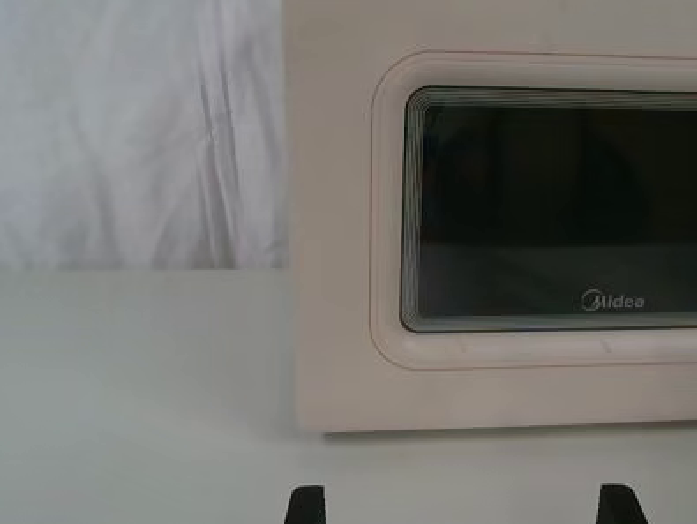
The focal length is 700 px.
direct distance the microwave door seen at (629,198)–the surface at (343,281) (cm) = 14.9
camera-to-microwave door seen at (629,198) distance (cm) = 34.0
line length the surface at (99,39) to the surface at (533,494) (cm) = 53.6
the surface at (419,420) ↔ the surface at (226,4) distance (cm) = 43.1
greater camera distance (the surface at (364,503), the surface at (99,39)) = surface at (99,39)
Euclidean the surface at (364,503)–the surface at (108,323) (cm) = 28.3
